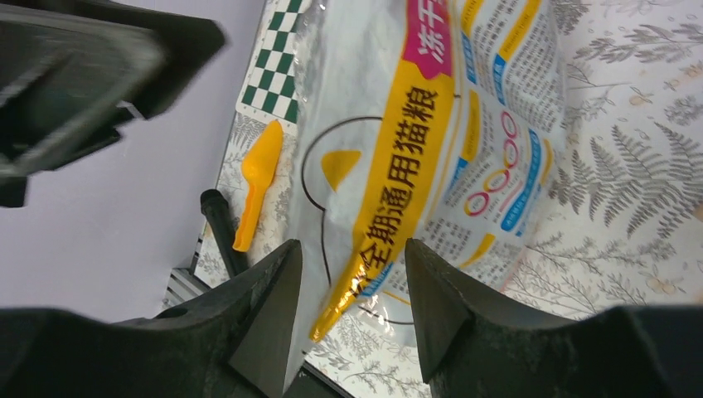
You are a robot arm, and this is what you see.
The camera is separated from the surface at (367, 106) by 17.9 centimetres.
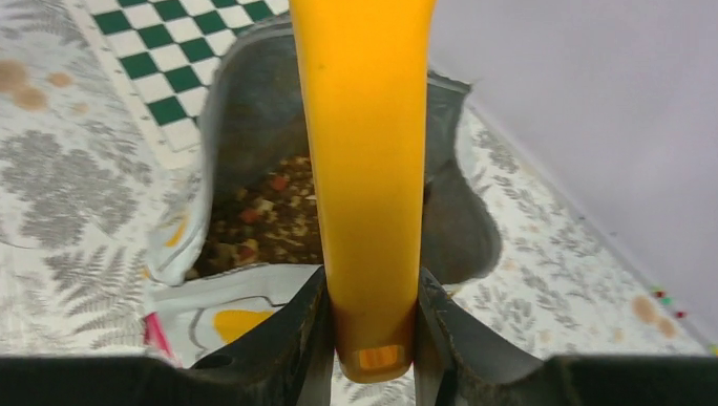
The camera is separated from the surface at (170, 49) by 59.5 centimetres.
